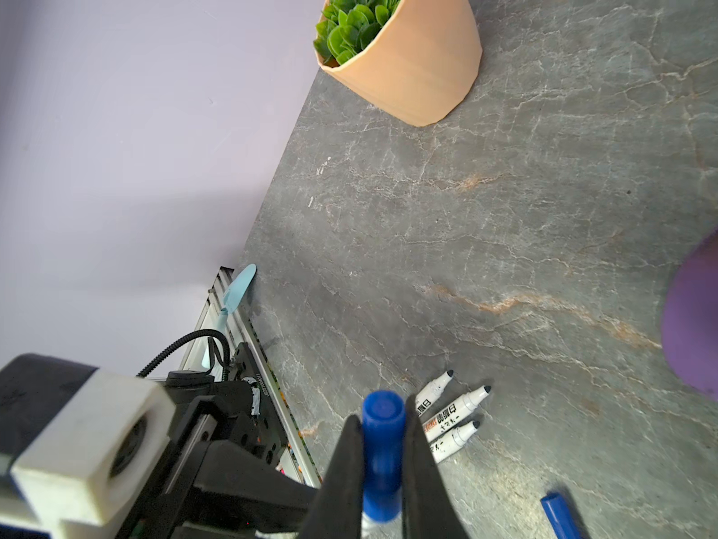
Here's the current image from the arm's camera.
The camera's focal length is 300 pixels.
farther item, pixel (649, 511) vs the blue cap at (382, 448): pixel (649, 511)
depth order pixel (201, 64) vs pixel (484, 369) - farther: pixel (201, 64)
camera depth of pixel (255, 257) (cm): 58
closer to camera (pixel (162, 255) vs pixel (309, 292)): pixel (309, 292)
